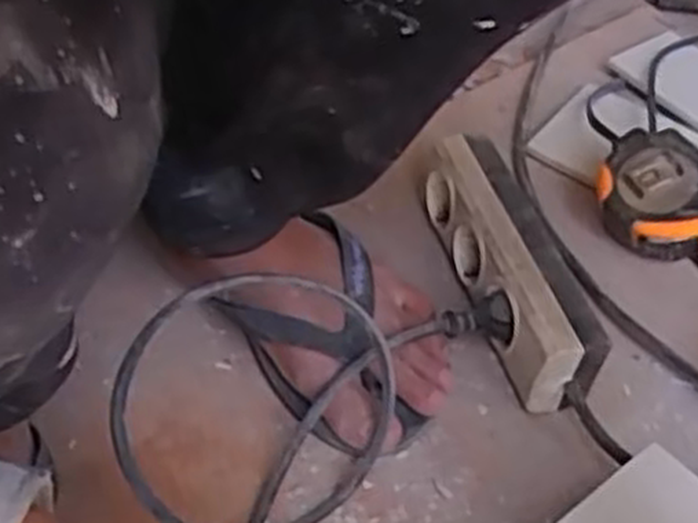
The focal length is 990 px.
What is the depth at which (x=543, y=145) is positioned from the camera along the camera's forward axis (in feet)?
2.466

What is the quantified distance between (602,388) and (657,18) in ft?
1.456

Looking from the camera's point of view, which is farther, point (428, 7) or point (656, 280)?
point (656, 280)

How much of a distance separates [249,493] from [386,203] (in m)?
0.253

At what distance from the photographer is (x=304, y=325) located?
56.2cm

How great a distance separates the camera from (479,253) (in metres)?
0.634

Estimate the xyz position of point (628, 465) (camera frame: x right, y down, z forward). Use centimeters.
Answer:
(14.5, 10.6, 51.5)

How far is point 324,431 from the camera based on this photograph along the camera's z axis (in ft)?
1.825

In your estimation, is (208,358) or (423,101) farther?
(208,358)

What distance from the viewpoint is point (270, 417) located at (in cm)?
57.3

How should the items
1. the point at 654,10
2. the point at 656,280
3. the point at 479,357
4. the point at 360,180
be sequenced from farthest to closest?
the point at 654,10
the point at 656,280
the point at 479,357
the point at 360,180

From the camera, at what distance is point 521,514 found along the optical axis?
1.777 feet

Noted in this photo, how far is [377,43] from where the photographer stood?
354 mm

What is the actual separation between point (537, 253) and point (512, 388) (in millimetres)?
83

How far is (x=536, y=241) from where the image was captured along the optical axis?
0.607 meters

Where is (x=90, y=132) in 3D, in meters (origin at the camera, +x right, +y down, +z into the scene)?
(-0.043, -0.021, 0.164)

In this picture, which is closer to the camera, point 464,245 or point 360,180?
point 360,180

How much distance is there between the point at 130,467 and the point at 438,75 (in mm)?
208

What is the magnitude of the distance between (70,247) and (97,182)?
1.5 cm

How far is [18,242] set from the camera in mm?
167

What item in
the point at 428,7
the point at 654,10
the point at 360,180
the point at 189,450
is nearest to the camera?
the point at 428,7

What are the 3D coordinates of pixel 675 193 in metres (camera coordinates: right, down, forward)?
(0.216, -0.045, 0.656)
